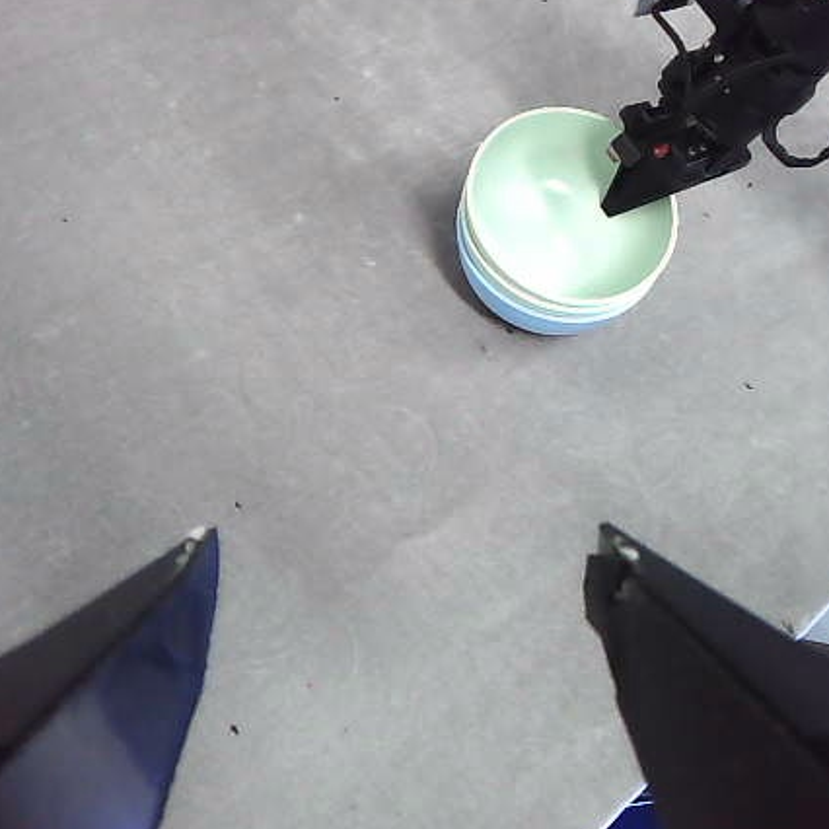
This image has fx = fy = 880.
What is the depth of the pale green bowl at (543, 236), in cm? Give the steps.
Real span ≈ 14.7 cm
Opposite edges: (496, 129), (632, 302)
Span in pixels = √((632 − 496)² + (302 − 129)²) = 220 px
Distance = focal length × real span ÷ span in pixels = 880 × 14.7 ÷ 220 = 58.8 cm
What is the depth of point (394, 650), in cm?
48.7
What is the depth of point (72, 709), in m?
0.086
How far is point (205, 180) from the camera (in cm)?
64.2
